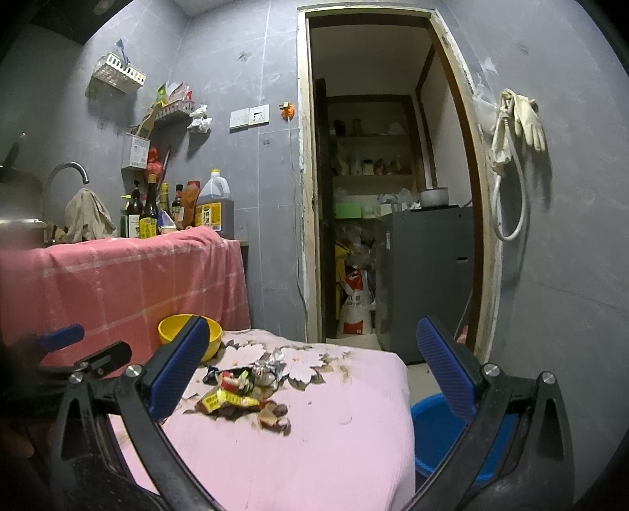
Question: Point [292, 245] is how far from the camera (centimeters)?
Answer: Approx. 85.8 cm.

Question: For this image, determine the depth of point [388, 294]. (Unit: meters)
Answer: Approx. 1.272 m.

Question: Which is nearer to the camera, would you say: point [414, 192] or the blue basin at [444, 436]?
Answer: The blue basin at [444, 436].

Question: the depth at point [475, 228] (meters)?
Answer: Approx. 0.839 m.

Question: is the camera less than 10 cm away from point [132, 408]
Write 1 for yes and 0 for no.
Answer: 1

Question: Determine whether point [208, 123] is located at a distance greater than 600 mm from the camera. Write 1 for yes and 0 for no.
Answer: 1

